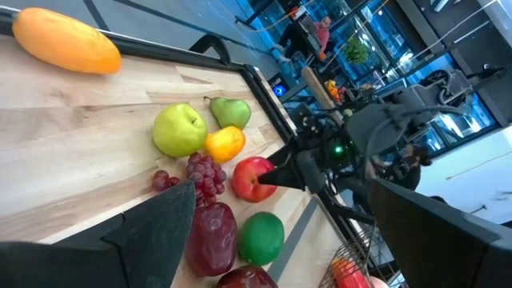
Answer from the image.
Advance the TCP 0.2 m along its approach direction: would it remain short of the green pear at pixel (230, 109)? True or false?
True

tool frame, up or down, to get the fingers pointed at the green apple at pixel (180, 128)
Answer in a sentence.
For pointing at the green apple at pixel (180, 128), the required vertical shift in gripper coordinates is down.

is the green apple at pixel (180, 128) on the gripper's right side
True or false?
False

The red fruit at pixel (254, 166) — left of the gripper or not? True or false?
True

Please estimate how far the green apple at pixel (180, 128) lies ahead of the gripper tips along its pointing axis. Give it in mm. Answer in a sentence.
The approach depth from the fingertips to the green apple at pixel (180, 128) is about 247 mm.

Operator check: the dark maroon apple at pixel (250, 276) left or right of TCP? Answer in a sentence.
The dark maroon apple at pixel (250, 276) is positioned to the gripper's left.

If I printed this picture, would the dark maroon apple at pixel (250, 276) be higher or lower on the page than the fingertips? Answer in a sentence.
The dark maroon apple at pixel (250, 276) is lower in the picture.

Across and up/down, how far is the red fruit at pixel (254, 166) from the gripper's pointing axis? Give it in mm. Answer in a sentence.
To center the red fruit at pixel (254, 166) on the tool axis, the gripper moves 18 mm left and 130 mm down.

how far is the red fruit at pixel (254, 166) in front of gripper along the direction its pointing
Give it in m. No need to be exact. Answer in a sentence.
Along where the gripper points, the separation between its tips and the red fruit at pixel (254, 166) is 0.31 m.

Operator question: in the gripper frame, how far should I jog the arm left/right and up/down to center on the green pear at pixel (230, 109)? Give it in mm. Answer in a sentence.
To line the gripper up with the green pear at pixel (230, 109) in its own frame, it should move 68 mm left and 51 mm down.

